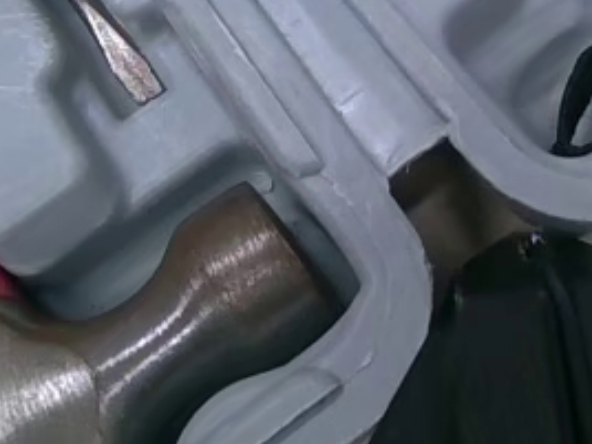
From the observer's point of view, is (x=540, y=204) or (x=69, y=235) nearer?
(x=540, y=204)

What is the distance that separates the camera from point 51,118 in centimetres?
10.6

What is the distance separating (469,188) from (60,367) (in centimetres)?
4.7

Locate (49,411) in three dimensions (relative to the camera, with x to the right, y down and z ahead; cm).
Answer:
(-2.4, 1.9, 9.4)

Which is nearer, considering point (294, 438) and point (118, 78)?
point (294, 438)

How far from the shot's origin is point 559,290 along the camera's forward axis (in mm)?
79

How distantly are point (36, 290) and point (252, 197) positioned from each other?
30 millimetres

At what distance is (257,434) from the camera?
86 mm

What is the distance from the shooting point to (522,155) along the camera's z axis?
0.287ft

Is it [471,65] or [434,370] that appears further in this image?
[471,65]

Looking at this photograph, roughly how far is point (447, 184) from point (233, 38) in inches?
1.16

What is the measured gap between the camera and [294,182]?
0.305 feet

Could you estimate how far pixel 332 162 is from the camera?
9.2 cm

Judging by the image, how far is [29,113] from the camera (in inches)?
4.22

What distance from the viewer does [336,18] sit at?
98 millimetres

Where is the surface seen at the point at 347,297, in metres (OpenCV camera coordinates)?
(0.006, 0.008, 0.090)
